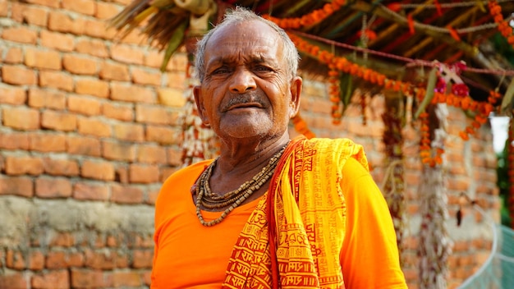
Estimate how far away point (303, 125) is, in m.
3.18
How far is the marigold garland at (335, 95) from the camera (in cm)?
330.9
